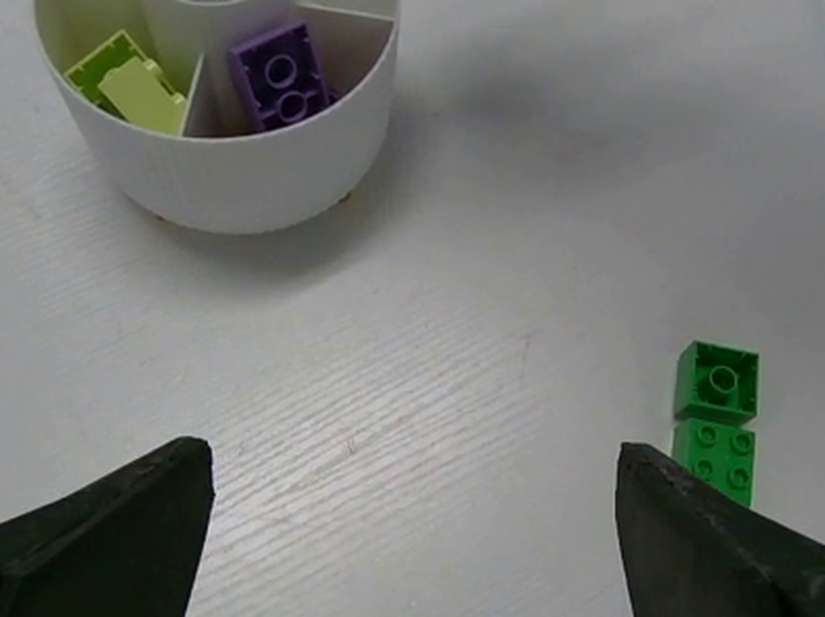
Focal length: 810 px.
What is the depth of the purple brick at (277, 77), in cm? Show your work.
Real size ≈ 3.6 cm
Edge pixels: (238, 92), (320, 63)
Size in pixels = √((320 − 238)² + (92 − 63)²) = 87 px
Depth = focal length × real size ÷ size in pixels = 810 × 3.6 ÷ 87 = 33.5 cm
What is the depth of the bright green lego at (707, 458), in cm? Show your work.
Real size ≈ 3.6 cm
Edge pixels: (673, 452), (754, 468)
Size in pixels = √((754 − 673)² + (468 − 452)²) = 83 px
Depth = focal length × real size ÷ size in pixels = 810 × 3.6 ÷ 83 = 35.1 cm
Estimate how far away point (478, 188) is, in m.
0.419
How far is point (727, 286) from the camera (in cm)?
41.2
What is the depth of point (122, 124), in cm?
30.1
